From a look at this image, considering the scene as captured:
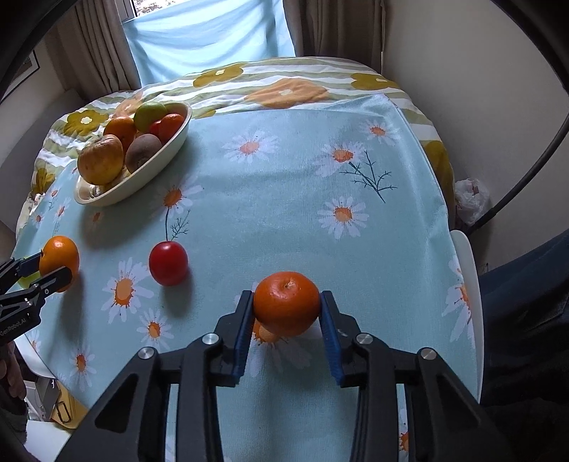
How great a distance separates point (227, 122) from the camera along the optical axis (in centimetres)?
25.2

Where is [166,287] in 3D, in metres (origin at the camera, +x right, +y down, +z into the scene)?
(-0.093, 0.035, 0.152)

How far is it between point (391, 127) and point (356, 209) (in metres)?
0.148

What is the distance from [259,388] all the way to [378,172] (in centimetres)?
20.4

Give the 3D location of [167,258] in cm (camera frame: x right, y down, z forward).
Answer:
(-8.2, 1.1, 13.6)

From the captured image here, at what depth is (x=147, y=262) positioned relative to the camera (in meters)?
0.164

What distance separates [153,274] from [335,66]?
111.9cm

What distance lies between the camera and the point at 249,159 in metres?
0.209

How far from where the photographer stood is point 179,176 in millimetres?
210

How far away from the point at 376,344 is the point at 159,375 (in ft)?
0.263

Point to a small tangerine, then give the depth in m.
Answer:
(286, 305), 0.102 m

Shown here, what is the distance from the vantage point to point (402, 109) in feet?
1.602

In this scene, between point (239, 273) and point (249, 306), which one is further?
point (239, 273)

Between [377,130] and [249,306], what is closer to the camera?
[249,306]

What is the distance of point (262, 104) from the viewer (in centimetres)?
57.1

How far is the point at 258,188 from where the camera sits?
189 millimetres

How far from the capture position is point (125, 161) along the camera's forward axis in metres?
0.189

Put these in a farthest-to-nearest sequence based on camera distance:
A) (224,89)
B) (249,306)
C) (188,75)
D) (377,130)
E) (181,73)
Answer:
(181,73) > (188,75) > (224,89) > (377,130) > (249,306)
